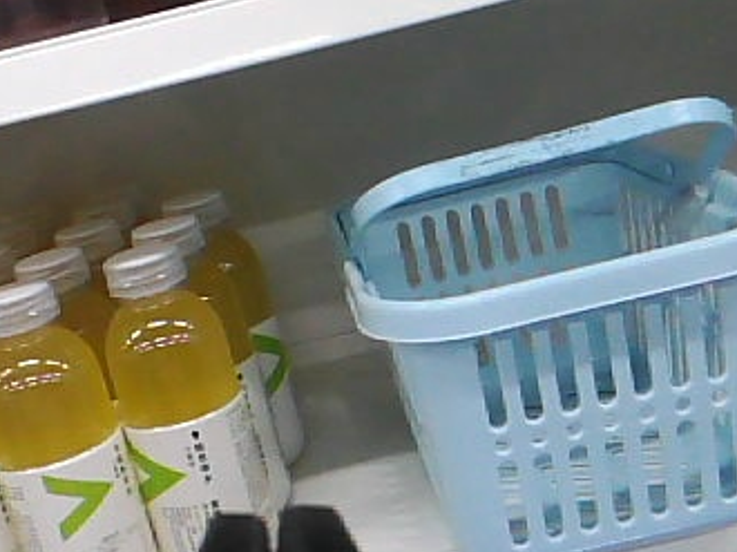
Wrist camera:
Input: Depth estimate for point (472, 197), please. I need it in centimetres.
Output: In this image, the depth of point (472, 197) is roughly 72 cm.
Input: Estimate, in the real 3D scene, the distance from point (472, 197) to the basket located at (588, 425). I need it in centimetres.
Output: distance from point (472, 197) to the basket located at (588, 425) is roughly 24 cm
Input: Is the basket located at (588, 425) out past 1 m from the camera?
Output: Nope.
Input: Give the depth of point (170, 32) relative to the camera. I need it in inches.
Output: Point (170, 32) lies at roughly 19 in from the camera.
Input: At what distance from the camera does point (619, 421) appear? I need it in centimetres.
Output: The camera is separated from point (619, 421) by 51 cm.
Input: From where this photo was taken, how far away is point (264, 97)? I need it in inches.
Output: Point (264, 97) is at a depth of 33 in.
